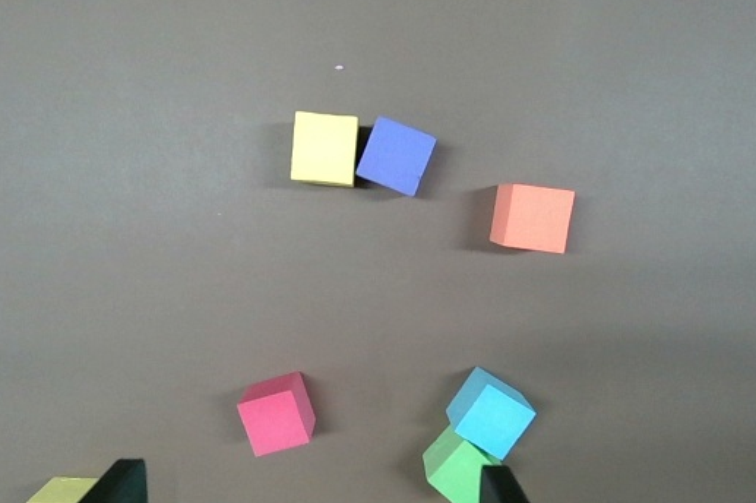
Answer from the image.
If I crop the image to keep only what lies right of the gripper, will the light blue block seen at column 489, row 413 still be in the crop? Yes.
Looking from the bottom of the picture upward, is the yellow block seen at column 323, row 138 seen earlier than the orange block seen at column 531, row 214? No.
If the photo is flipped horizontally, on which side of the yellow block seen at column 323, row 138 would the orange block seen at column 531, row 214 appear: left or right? Left.
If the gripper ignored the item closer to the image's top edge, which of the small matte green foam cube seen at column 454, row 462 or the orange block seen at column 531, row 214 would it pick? The small matte green foam cube.
